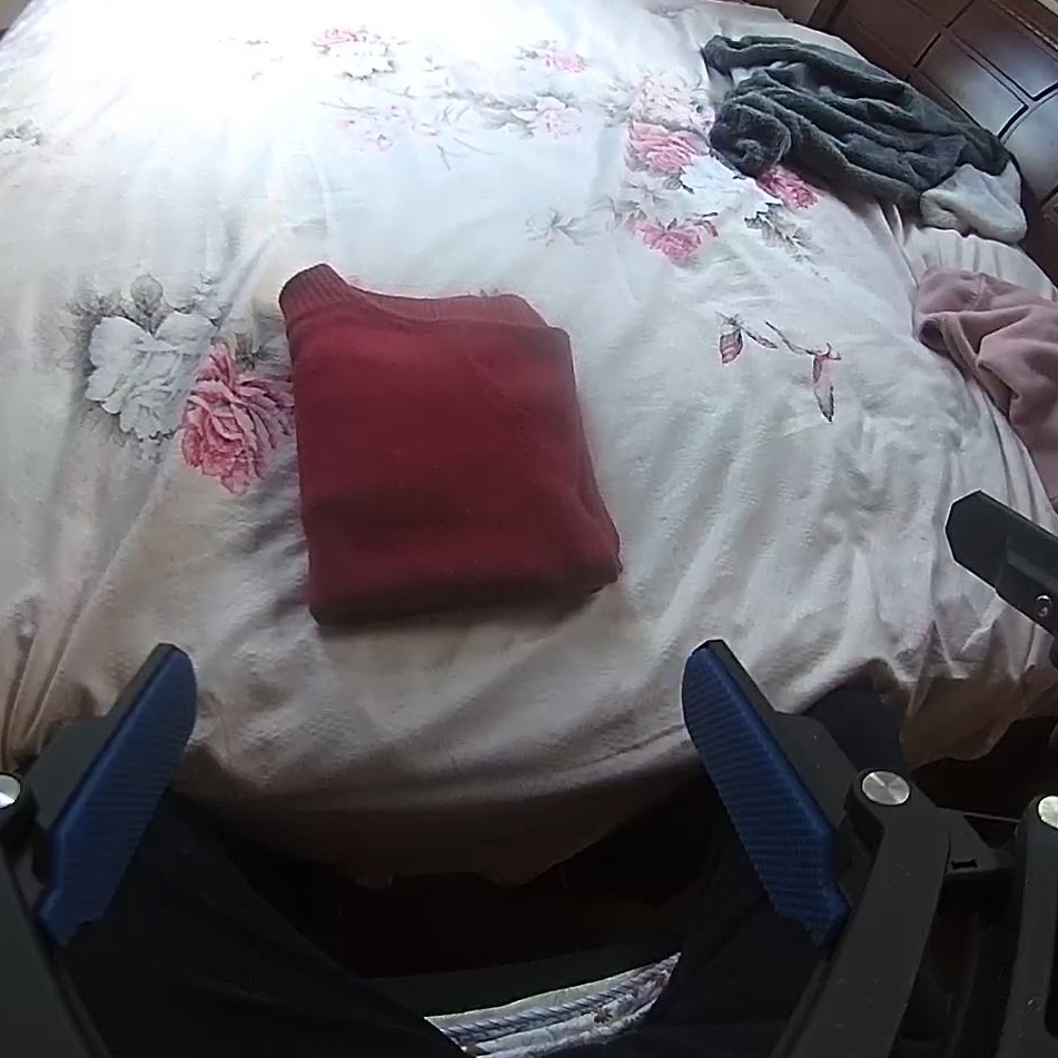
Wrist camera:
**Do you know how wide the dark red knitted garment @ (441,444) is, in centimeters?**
It measures about 23.1 centimeters.

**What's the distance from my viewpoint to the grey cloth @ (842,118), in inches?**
I'd say 36.0 inches.

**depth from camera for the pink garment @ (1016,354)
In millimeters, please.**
The depth is 668 millimeters.

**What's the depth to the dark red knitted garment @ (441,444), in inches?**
It's roughly 20.3 inches from the lens.

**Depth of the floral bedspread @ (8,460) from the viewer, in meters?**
Close to 0.469 meters.

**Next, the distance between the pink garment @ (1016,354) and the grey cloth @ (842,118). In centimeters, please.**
Approximately 51.7 centimeters.

